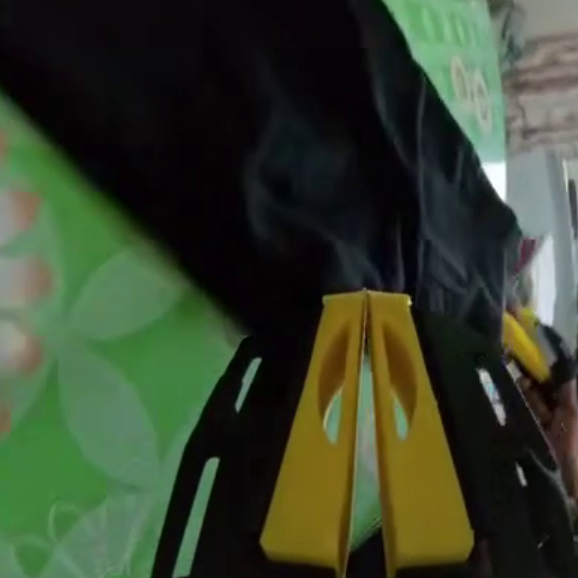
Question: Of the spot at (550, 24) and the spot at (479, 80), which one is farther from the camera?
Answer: The spot at (550, 24) is farther.

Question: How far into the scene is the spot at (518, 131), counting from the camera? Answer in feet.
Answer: Depth: 6.5 feet.

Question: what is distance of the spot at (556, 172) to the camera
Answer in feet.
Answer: Depth: 7.0 feet.

